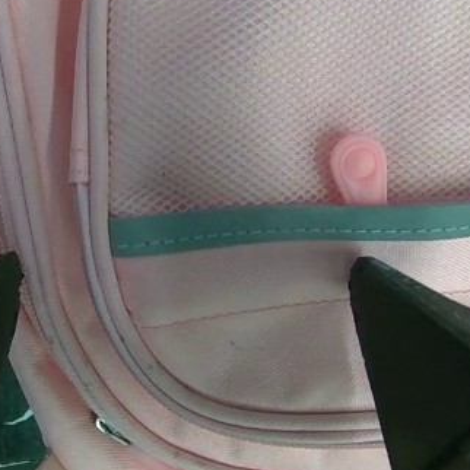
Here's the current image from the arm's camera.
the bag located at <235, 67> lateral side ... Right
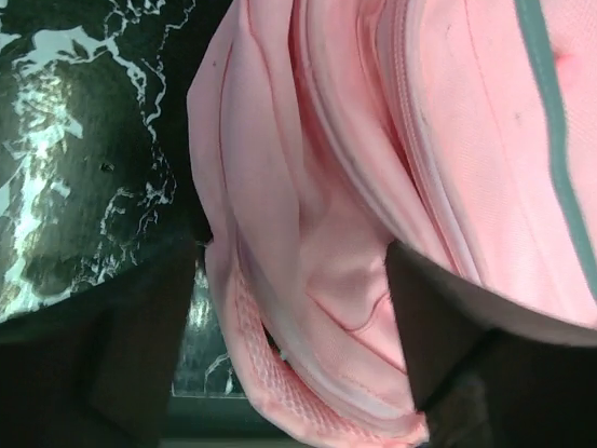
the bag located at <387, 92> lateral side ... Right
